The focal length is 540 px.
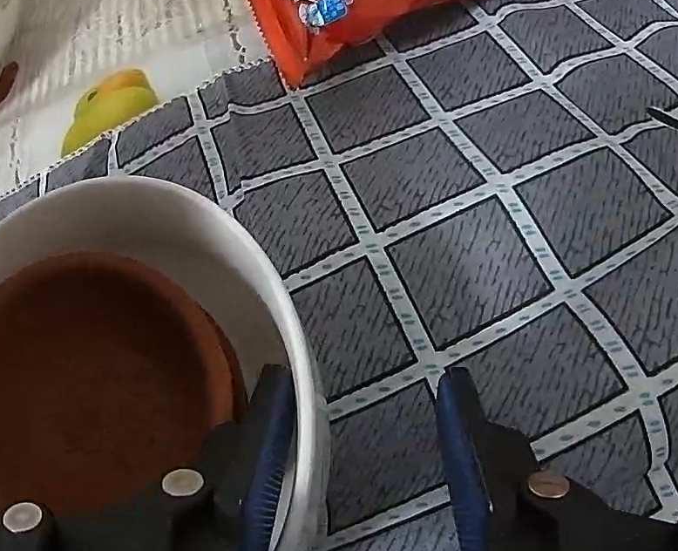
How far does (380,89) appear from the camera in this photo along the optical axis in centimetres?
19.5

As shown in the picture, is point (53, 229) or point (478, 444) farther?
point (53, 229)

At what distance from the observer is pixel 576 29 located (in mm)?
189

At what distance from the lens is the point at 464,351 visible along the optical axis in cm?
14.1

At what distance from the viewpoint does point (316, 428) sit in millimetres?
92

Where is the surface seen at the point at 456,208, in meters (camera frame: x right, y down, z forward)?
(0.035, -0.020, 0.159)

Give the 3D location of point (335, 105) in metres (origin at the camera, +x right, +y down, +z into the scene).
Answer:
(-0.001, -0.064, 0.195)

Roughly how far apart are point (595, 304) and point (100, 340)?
126mm

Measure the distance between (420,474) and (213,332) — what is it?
2.32 inches

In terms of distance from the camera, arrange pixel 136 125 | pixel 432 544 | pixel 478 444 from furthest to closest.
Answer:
1. pixel 136 125
2. pixel 432 544
3. pixel 478 444

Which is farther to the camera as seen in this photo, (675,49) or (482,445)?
(675,49)

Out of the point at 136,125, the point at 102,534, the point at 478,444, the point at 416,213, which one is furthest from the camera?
the point at 136,125

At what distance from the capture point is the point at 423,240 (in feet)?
0.52

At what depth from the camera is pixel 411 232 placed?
0.16 metres

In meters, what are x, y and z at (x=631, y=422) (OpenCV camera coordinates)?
(0.068, 0.035, 0.109)

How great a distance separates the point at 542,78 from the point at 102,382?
179mm

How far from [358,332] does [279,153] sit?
7.4 centimetres

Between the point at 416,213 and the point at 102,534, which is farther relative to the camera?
the point at 416,213

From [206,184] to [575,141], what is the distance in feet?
0.42

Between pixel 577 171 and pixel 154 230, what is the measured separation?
0.408ft

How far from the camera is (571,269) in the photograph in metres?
0.14

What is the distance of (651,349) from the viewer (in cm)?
11.5

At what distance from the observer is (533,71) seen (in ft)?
0.61
